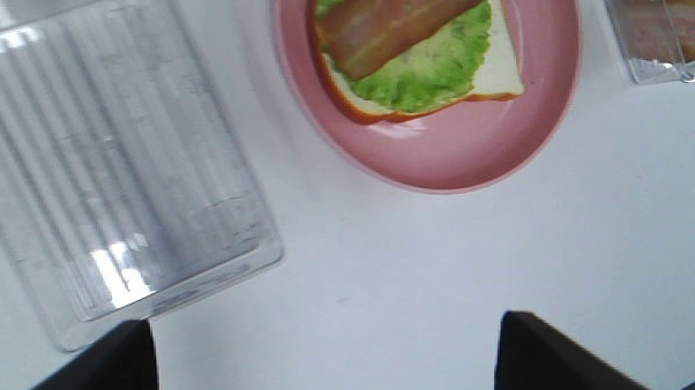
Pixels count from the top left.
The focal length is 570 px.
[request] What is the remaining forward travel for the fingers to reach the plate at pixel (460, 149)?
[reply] 28.0 cm
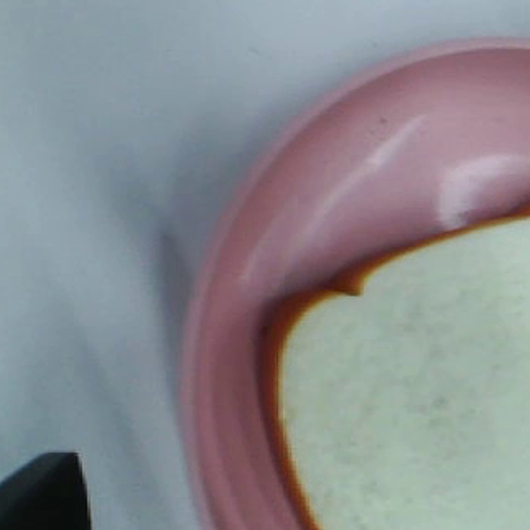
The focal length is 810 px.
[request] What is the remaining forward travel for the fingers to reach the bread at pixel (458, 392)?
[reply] 10.3 cm
